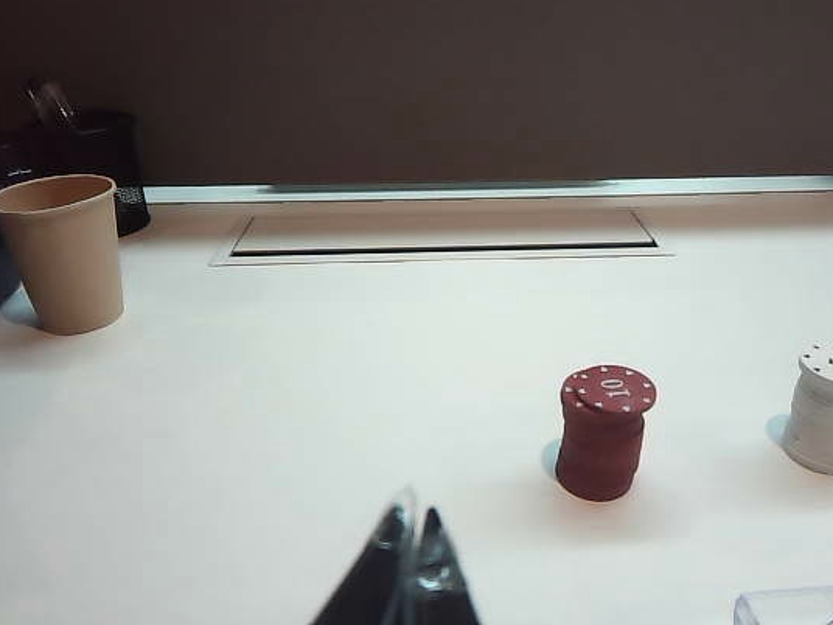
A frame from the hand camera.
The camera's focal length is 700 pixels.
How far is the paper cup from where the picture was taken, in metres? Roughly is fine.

Around 0.46 m.

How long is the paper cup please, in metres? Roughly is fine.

It's about 0.11 m long.

